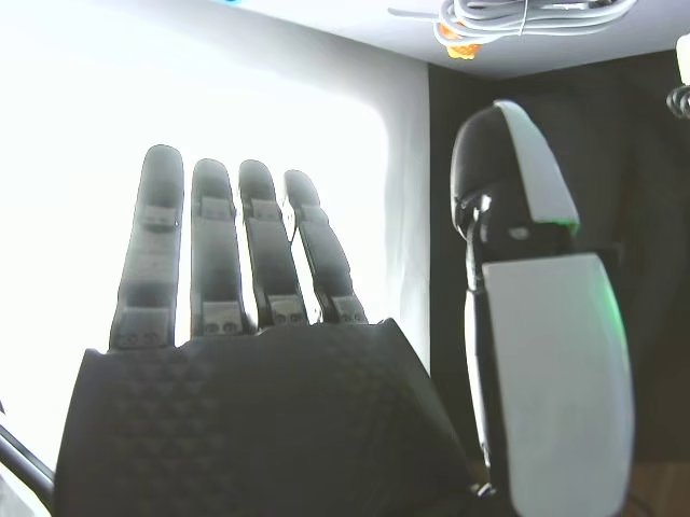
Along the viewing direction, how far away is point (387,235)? approx. 64.3 cm
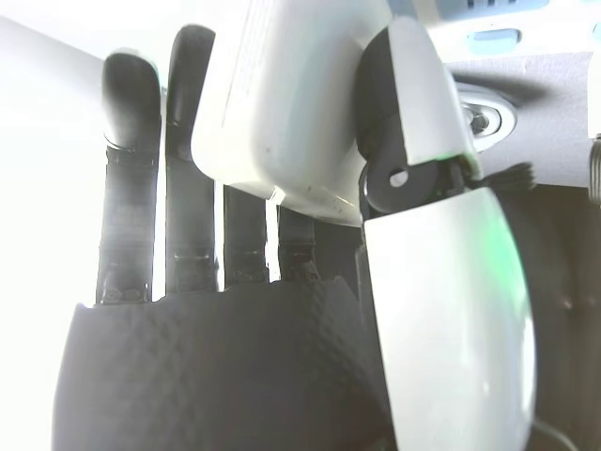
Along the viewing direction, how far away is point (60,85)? approx. 28.3 cm
